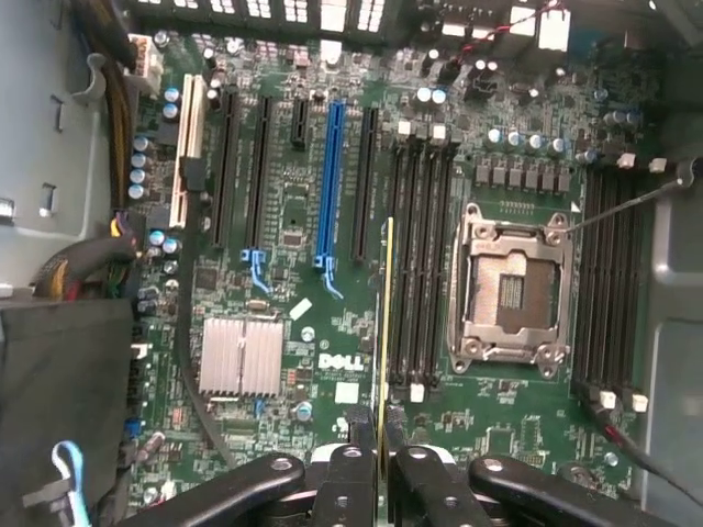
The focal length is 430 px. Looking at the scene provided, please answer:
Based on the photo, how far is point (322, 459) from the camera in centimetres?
11.0

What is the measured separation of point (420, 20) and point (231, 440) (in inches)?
10.69

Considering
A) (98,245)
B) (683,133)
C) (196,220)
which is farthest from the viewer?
(683,133)

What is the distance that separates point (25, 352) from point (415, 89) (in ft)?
0.77

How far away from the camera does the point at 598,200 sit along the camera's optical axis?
268 mm

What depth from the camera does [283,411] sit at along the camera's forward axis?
0.25 m

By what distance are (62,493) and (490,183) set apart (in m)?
0.25

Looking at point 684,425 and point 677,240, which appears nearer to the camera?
point 684,425

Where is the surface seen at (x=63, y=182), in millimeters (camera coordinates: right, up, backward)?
(-133, 40, -199)

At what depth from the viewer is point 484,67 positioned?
0.841ft

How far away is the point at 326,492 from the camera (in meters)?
0.09

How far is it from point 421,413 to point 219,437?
0.12 m

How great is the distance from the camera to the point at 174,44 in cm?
25.2

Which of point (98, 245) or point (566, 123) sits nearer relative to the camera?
point (98, 245)

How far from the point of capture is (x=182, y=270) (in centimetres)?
23.9

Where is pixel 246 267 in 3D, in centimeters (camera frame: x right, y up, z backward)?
(-6.1, 0.1, -25.4)

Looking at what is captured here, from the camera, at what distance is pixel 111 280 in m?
0.22

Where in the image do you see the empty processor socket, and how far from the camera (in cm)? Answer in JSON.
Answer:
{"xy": [511, 289], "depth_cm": 26.4}

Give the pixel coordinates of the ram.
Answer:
(387,320)
